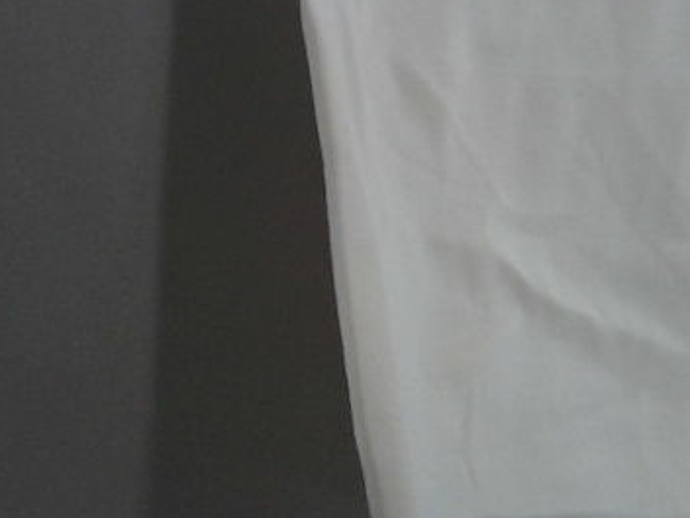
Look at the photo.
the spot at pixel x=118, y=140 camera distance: 27.7 centimetres
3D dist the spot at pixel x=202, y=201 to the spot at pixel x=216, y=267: 2.1 centimetres
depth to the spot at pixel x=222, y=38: 28.4 centimetres
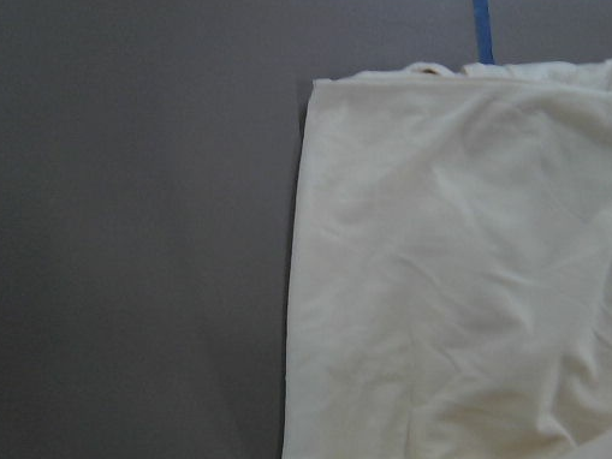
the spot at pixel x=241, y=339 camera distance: 30.6 centimetres
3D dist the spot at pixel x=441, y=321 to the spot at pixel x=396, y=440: 7.0 centimetres
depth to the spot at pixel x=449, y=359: 30.7 centimetres
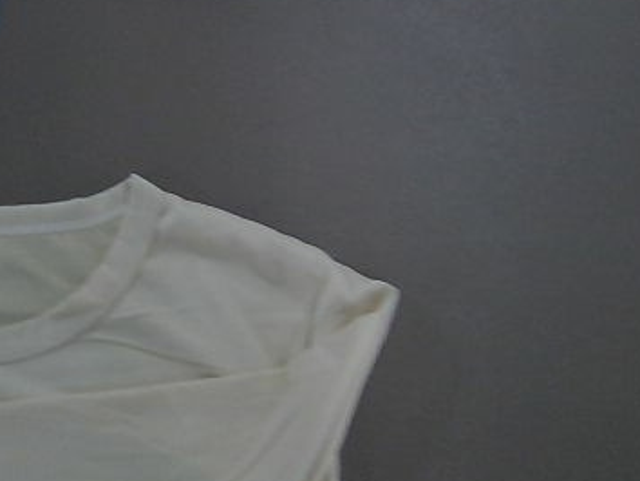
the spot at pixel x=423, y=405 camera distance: 39.0 centimetres
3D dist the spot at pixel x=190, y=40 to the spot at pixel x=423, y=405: 22.2 centimetres
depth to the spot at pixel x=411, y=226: 41.5 centimetres
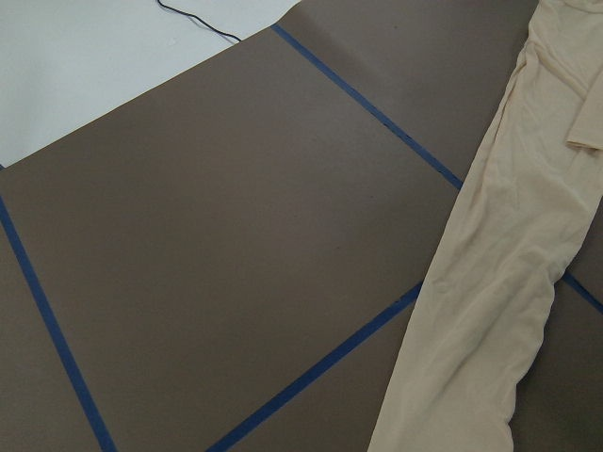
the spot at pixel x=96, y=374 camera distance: 38.8 centimetres
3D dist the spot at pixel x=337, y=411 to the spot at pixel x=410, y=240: 17.3 centimetres
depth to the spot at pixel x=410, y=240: 42.8 centimetres
